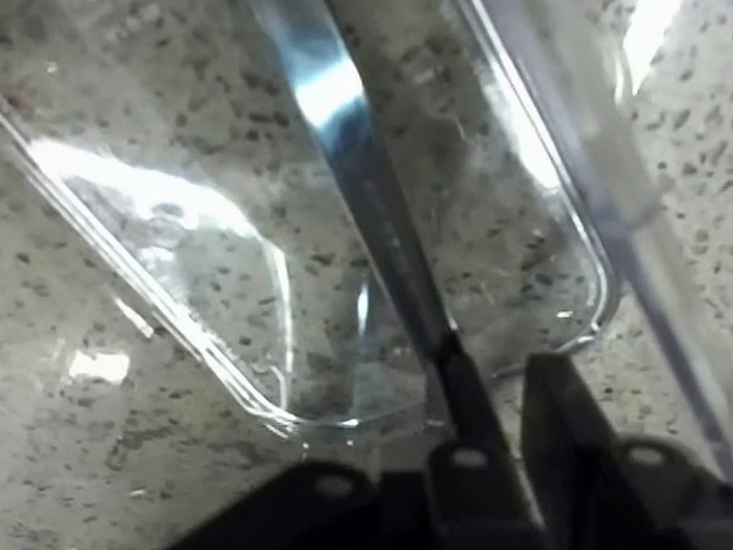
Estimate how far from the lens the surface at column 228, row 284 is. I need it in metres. approximately 0.219m
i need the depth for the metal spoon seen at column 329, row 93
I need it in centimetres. approximately 17.8cm
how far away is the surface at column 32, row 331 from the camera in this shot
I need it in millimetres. approximately 230mm
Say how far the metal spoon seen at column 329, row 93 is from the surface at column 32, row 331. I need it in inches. approximately 4.0in
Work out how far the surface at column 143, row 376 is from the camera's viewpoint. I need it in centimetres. approximately 24.0cm
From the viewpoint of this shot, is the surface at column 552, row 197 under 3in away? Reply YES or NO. NO
